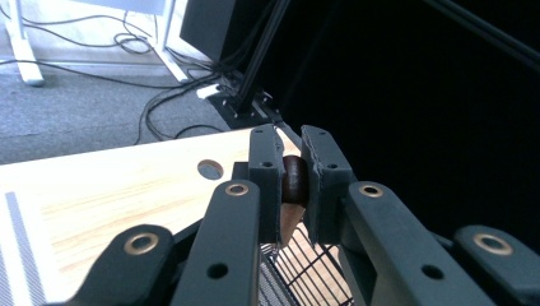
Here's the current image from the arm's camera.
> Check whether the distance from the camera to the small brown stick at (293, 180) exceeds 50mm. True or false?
True.
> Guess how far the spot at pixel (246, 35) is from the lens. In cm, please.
174.0cm.
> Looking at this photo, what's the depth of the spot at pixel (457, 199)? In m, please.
1.167m.
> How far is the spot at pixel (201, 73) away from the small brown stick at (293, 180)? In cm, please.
206.3cm.
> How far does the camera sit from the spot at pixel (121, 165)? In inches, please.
17.2in.
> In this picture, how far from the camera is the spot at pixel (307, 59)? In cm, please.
151.1cm.
